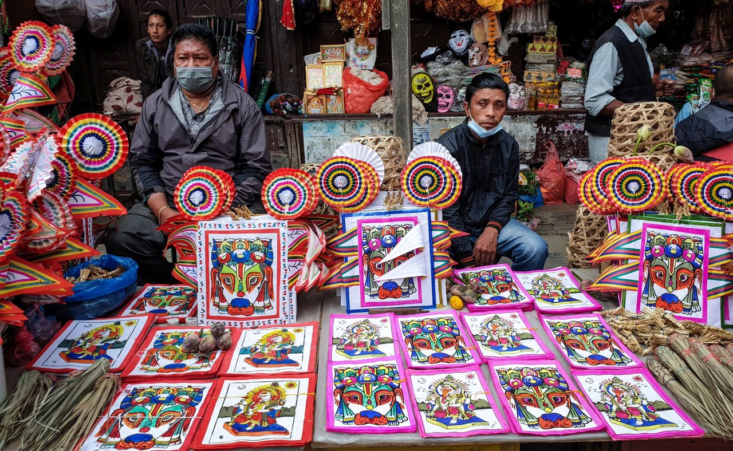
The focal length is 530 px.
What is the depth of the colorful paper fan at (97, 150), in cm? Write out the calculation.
Edge pixels: (75, 116), (114, 172)
Real span ~ 27.2 cm
Apparent span = sqrt((114 - 75)**2 + (172 - 116)**2) = 68 px
Depth = focal length * real span / apparent span = 530 * 27.2 / 68 = 212.0 cm
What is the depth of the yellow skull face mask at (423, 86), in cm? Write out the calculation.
Edge pixels: (424, 72), (424, 104)
Real span ~ 34.5 cm
Apparent span = 104 - 72 = 32 px
Depth = focal length * real span / apparent span = 530 * 34.5 / 32 = 571.4 cm
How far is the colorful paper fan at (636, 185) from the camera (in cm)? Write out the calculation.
Edge pixels: (607, 185), (666, 185)
Real span ~ 25.7 cm
Apparent span = 666 - 607 = 59 px
Depth = focal length * real span / apparent span = 530 * 25.7 / 59 = 230.9 cm
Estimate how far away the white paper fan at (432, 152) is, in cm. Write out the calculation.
Edge pixels: (406, 160), (462, 173)
Real span ~ 25.8 cm
Apparent span = sqrt((462 - 406)**2 + (173 - 160)**2) = 57 px
Depth = focal length * real span / apparent span = 530 * 25.8 / 57 = 239.9 cm
